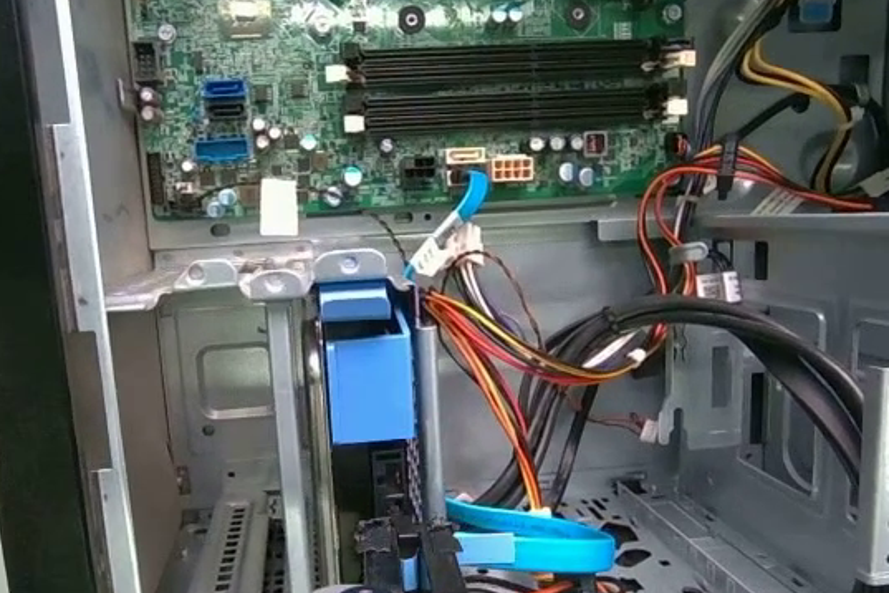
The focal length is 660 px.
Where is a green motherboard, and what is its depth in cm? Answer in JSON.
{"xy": [376, 57], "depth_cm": 28.7}
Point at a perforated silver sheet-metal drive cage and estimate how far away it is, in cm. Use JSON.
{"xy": [229, 404], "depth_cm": 32.3}
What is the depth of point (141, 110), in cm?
28.1
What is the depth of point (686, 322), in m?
0.256
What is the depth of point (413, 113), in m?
0.291
